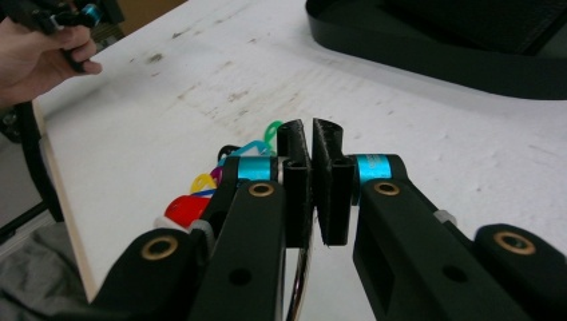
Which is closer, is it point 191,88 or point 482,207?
point 482,207

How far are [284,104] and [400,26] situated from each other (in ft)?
0.482

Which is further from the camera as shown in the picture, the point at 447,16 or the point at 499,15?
the point at 447,16

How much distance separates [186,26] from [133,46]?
0.098 meters

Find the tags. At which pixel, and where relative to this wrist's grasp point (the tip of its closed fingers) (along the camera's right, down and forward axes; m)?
(201,194), offset (-0.065, 0.017, 0.086)

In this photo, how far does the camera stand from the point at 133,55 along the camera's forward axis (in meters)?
0.456

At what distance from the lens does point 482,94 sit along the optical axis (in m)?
0.200

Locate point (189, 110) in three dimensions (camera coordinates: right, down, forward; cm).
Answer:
(-9.6, -5.1, 29.6)

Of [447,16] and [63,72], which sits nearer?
[447,16]

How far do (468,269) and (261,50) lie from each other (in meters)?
0.331

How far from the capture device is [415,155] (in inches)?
7.16

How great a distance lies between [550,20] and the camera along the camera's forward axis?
0.185 metres

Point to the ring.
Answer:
(301, 281)

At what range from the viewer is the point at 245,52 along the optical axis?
34.7cm

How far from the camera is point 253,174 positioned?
0.292ft

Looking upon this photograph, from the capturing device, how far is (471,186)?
158 mm

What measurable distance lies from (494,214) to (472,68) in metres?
0.105

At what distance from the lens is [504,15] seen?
20.6 cm

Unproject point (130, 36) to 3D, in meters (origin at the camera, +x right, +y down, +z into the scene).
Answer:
(-0.281, -0.227, 0.530)
